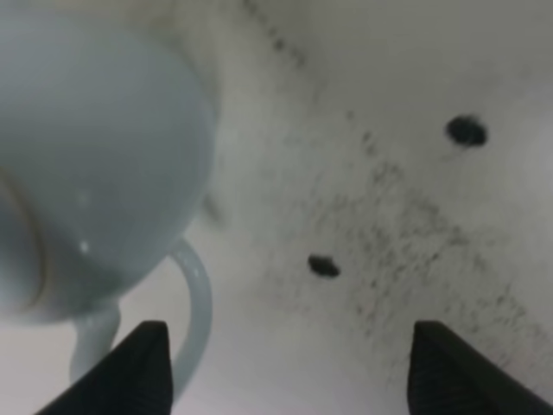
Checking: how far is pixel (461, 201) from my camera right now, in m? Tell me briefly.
From where the picture was taken, pixel (461, 201) is about 0.141 meters away.
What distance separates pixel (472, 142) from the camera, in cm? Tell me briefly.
In camera coordinates, pixel (472, 142) has a depth of 13.2 centimeters.
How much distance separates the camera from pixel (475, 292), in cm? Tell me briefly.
Seen from the camera, pixel (475, 292) lies at a depth of 15.3 centimeters.
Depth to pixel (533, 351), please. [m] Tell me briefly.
The camera sees pixel (533, 351) at a depth of 0.156 meters.
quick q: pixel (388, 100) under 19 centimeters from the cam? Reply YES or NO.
YES.
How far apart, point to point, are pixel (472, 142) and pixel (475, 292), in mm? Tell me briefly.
Going straight from pixel (472, 142) to pixel (475, 292) covers 47 millimeters.
